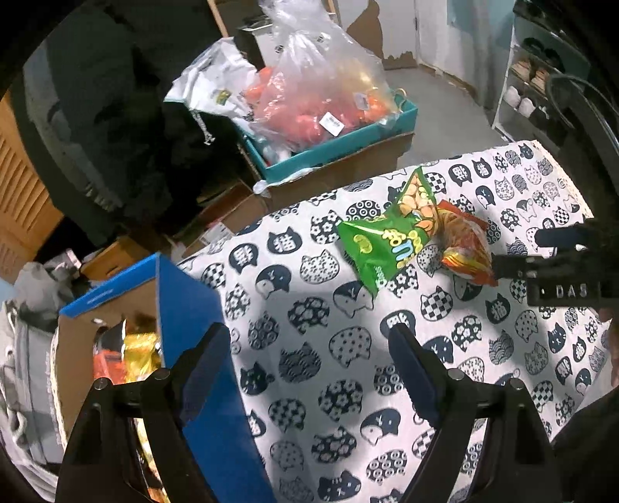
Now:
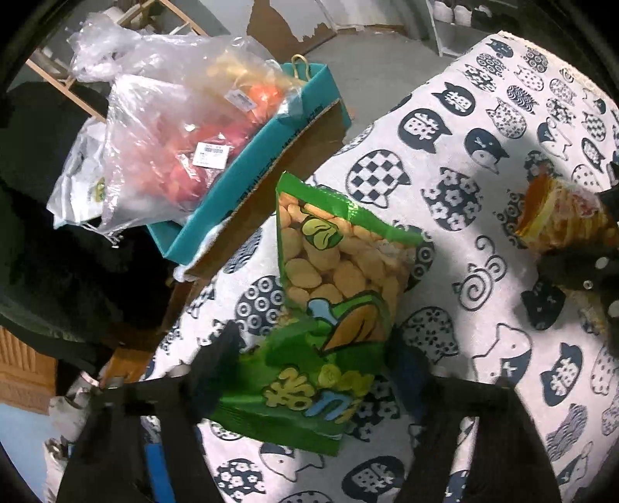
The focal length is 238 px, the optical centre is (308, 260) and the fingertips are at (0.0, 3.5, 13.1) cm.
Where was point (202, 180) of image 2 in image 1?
[321, 135]
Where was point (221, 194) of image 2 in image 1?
[323, 150]
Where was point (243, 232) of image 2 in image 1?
[318, 183]
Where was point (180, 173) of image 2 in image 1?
[308, 122]
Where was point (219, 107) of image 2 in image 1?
[348, 97]
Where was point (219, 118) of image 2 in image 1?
[345, 104]
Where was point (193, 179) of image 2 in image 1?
[315, 131]
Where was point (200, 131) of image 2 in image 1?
[331, 105]
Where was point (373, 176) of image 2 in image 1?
[431, 183]
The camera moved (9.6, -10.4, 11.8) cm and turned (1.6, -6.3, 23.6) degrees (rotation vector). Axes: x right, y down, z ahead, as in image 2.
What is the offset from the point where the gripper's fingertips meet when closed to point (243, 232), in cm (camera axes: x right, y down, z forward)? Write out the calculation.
Same point in image 1: (318, 183)
Lens distortion: small
With the camera's turn undone = (318, 183) rotated by (-1.6, 6.3, -23.6) degrees = (313, 187)
Parallax in x = 313 - 243 = 70 px
Pixels from centre = 313 - 308 = 5 px
Depth = (focal length * move right - pixels from centre * move ahead) / parallax = (238 * 9.6 - 5 * 11.8) / 70 = (2284.8 - 59) / 70 = 2225.8 / 70 = 31.8 cm
Right of the camera: about -8.9 cm
Down from the camera: about -3.9 cm
From the fingertips = (right, down, depth) - fingertips = (-8.9, -3.9, 31.8) - (0.0, 3.5, 13.1) = (-8.9, -7.4, 18.7) cm
Is that point where the fingertips would close? no
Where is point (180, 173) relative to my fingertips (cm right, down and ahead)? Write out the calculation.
Same point in image 1: (308, 122)
Lens distortion: too large to triangulate
Depth: about 23.6 cm
Right of the camera: about -15.0 cm
Down from the camera: about -10.2 cm
From the fingertips = (right, down, depth) - fingertips = (-15.0, -10.2, 23.6) - (0.0, 3.5, 13.1) = (-15.0, -13.7, 10.5) cm
Is that point where the fingertips would close? no
